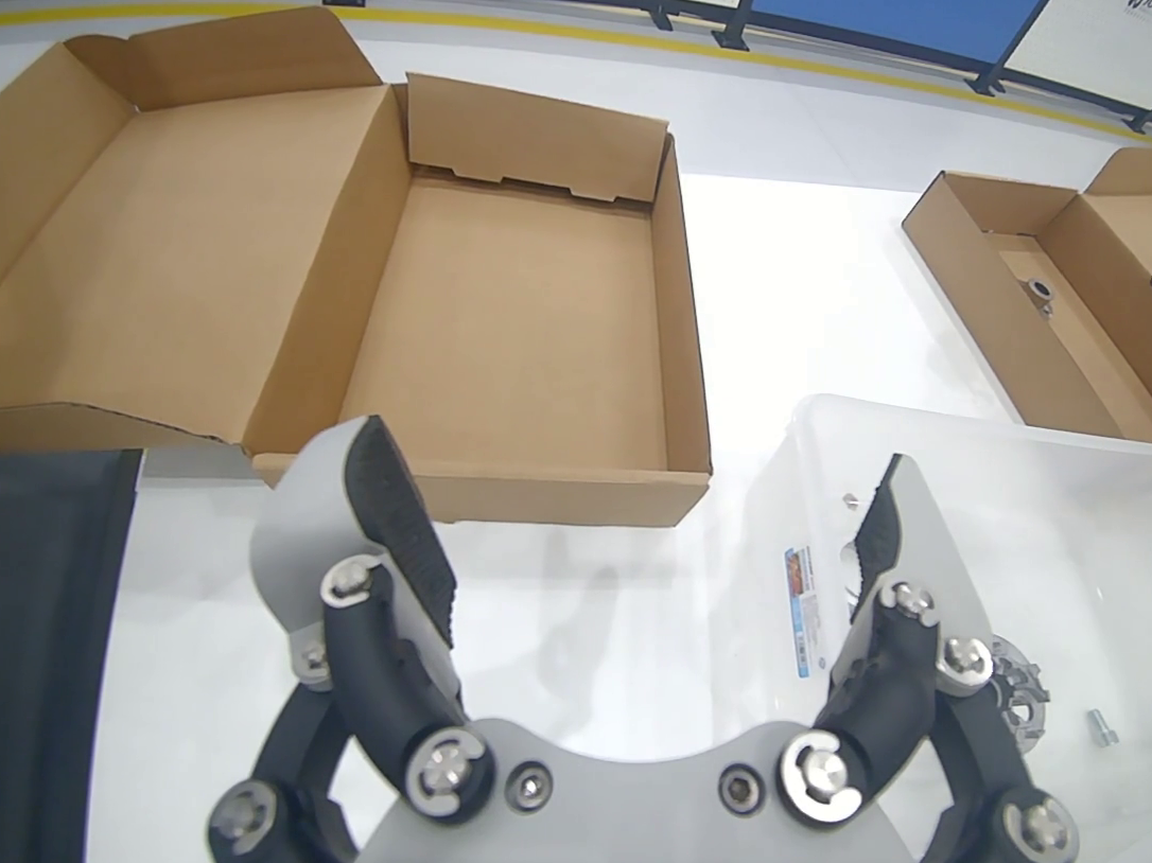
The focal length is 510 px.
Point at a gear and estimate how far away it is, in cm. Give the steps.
Position in the image: (1017, 693)
Edges: (997, 635), (1040, 738)
Apparent size = sqrt((1040 - 997)^2 + (738 - 635)^2) = 112 px
Actual size: about 5.1 cm
Distance from the camera = focal length * actual size / apparent size = 510 * 5.1 / 112 = 23.2 cm
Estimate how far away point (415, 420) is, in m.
0.32
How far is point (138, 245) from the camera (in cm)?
29.8
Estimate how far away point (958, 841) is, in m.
0.07
